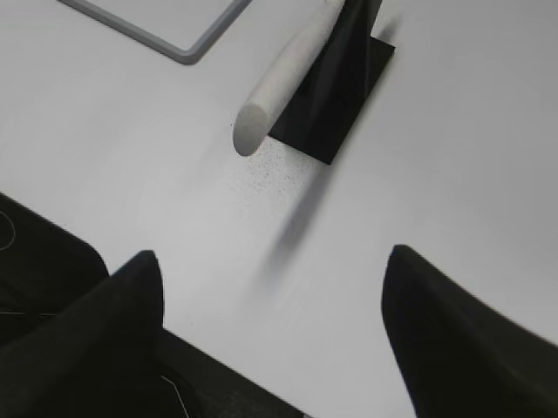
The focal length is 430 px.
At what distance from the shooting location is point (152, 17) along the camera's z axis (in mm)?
434

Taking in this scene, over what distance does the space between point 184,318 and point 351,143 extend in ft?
0.69

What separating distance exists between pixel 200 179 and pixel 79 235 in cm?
10.4

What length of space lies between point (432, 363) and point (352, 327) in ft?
0.81

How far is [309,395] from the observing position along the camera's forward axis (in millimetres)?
305

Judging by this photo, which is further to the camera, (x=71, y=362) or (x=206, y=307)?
(x=206, y=307)

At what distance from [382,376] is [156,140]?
10.51 inches

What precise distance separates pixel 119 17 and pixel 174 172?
183 millimetres

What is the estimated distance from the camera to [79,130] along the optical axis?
380 millimetres

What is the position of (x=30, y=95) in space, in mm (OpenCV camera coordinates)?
(-227, -89, 392)

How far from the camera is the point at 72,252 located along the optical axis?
1.096 feet

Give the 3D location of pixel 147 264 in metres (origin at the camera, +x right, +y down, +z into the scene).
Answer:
(-0.033, 0.018, 0.107)

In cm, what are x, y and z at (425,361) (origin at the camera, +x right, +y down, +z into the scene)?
(3.1, 3.7, 9.4)

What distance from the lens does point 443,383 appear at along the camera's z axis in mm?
86

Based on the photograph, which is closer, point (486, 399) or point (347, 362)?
point (486, 399)

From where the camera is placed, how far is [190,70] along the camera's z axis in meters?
0.42

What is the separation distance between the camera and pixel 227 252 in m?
0.34

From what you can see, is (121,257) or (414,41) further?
(414,41)

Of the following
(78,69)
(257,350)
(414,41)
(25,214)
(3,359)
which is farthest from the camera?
(414,41)

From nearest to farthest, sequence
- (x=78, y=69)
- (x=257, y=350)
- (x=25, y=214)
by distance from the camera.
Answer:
(x=257, y=350)
(x=25, y=214)
(x=78, y=69)

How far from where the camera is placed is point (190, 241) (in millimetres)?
346

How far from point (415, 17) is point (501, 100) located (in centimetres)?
12.7

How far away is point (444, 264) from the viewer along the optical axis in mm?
352
